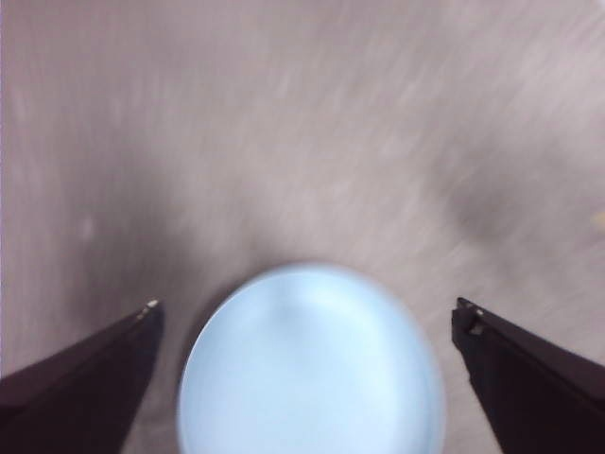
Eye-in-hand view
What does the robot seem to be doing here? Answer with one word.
Grasping
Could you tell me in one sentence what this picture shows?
A pale bluish-white round object that looks like an empty plate lies on a blurry grey-brown surface, with a dark gripper finger on either side.
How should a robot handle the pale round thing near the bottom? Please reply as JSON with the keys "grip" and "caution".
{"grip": "hold it gently by the rim", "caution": "keep it level and avoid squeezing hard, as it may be breakable"}
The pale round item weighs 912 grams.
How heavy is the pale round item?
912 grams
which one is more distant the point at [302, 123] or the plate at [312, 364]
The point at [302, 123].
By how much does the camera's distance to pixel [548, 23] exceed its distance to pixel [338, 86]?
About 7 inches.
